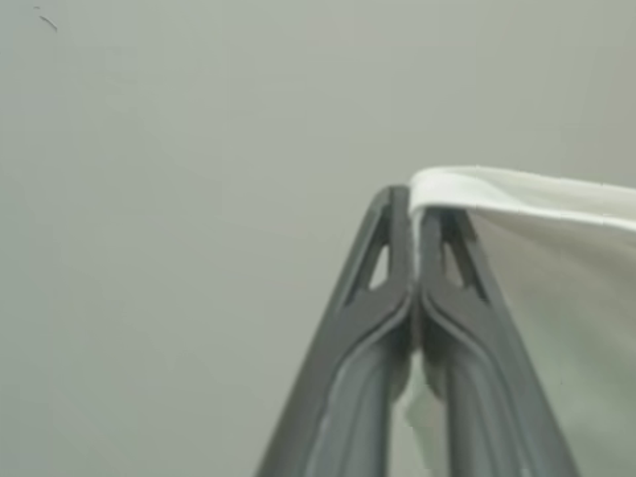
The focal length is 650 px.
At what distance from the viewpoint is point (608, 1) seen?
0.601 m

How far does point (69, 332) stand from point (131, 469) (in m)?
0.149

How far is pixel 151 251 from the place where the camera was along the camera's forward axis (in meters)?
0.660

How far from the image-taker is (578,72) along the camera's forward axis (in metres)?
0.611

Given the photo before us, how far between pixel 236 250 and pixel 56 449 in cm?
26.5

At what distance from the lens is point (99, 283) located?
0.666 m

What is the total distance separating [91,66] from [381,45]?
28.5cm

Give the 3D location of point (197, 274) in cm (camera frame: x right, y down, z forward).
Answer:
(-11.6, 3.3, 65.9)

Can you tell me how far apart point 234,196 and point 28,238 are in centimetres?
20.5

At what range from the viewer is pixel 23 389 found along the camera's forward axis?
68.4 centimetres

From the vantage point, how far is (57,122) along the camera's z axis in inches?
25.59

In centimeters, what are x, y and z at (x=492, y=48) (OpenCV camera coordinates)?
(17.4, -19.0, 61.4)

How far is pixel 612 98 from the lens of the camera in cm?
61.2

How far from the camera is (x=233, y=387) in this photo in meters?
0.669

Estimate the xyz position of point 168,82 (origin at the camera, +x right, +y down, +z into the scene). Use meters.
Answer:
(-0.146, -0.155, 0.640)

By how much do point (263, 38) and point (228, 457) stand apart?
0.415 metres

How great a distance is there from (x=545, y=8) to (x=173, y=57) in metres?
0.373

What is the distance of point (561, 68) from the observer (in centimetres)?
61.2
